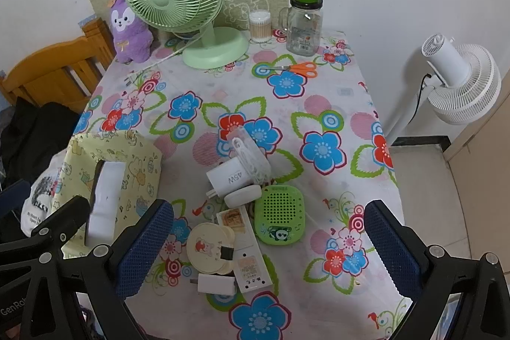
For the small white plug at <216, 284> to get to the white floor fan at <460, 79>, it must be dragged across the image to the right.
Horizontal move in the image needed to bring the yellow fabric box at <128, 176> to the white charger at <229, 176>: right.
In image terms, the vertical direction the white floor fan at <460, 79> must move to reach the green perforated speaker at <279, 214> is down.
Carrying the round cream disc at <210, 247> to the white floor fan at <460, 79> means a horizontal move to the right in the frame.
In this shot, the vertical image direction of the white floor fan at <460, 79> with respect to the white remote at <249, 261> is up.
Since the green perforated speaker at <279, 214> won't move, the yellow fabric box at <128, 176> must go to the right in the image to meet it.
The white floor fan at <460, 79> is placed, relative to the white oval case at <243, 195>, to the right in this shot.
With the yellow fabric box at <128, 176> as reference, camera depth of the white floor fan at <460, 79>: farther.
